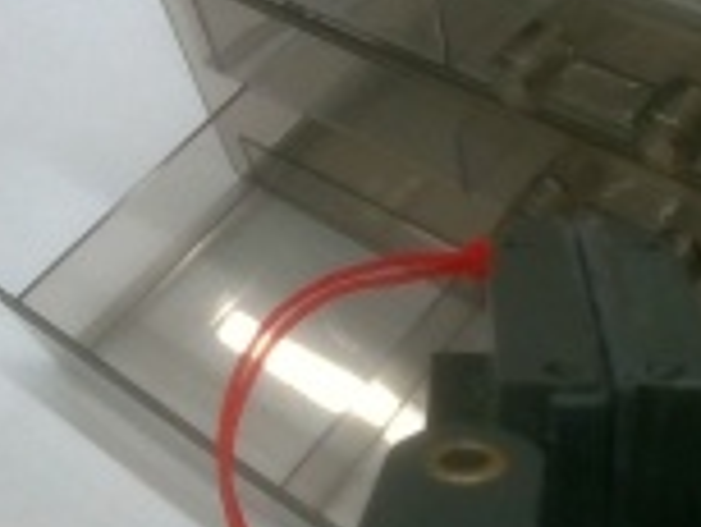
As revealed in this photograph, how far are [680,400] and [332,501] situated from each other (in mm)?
139

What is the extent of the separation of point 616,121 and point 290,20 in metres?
0.083

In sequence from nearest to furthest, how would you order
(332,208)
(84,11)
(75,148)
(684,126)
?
(684,126), (332,208), (75,148), (84,11)

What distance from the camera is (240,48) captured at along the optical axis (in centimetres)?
22.2

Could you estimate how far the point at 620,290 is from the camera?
9.2cm

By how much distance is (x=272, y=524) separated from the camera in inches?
8.20

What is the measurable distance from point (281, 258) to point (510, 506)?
0.184 m

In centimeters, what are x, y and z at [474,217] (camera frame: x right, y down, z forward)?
(2.6, -0.9, 20.3)

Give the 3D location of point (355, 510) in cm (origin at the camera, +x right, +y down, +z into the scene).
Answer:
(0.2, 5.0, 20.4)

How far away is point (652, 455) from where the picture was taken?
77 millimetres

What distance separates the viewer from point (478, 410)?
8.6 centimetres

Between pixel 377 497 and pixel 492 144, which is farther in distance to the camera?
pixel 492 144

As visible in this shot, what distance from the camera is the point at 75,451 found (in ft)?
0.754

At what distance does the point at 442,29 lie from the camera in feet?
0.550

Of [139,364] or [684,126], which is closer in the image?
[684,126]

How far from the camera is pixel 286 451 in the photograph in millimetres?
216

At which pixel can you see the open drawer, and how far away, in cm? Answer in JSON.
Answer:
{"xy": [203, 281], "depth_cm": 24.8}

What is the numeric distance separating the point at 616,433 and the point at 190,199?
181 millimetres
